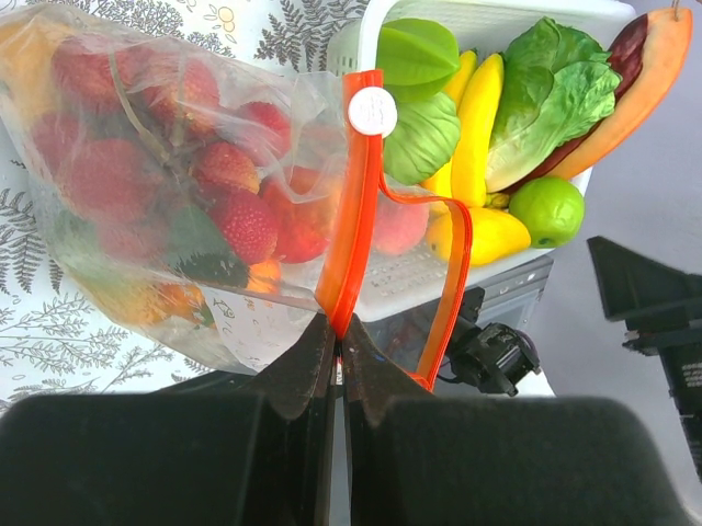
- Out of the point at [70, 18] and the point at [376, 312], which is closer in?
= point at [70, 18]
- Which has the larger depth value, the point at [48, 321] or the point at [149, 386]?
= point at [149, 386]
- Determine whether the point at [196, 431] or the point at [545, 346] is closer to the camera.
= point at [196, 431]
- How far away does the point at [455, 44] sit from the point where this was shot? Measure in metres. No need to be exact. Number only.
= 0.29
